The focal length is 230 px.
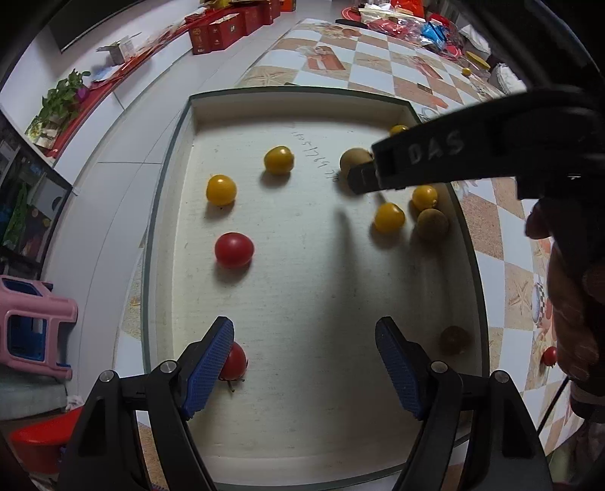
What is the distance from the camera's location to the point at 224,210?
15.6cm

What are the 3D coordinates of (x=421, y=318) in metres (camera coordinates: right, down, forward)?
(0.082, 0.043, 0.147)

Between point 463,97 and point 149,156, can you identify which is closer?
point 463,97

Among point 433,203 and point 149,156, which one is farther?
point 149,156

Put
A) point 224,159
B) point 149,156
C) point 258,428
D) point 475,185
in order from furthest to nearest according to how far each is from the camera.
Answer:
point 149,156 > point 475,185 > point 224,159 > point 258,428

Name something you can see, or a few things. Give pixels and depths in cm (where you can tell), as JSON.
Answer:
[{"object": "pink stool", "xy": [34, 329]}, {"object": "shallow white tray", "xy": [166, 212], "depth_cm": 13.6}, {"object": "red tomato", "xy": [235, 361], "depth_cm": 11.4}]

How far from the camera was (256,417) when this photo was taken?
120mm

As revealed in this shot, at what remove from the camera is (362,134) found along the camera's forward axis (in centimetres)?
19.0

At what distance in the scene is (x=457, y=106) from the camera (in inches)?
9.52

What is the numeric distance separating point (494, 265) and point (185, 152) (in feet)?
0.97

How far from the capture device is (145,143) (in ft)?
2.87

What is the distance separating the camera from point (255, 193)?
0.530ft

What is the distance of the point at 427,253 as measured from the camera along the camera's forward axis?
161mm

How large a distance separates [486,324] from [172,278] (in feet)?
0.70

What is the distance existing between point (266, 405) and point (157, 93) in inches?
67.84

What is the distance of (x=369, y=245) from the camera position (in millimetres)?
158

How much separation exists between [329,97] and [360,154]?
0.08 metres

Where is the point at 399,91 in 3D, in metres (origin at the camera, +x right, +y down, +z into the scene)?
(0.125, -0.221, 0.233)
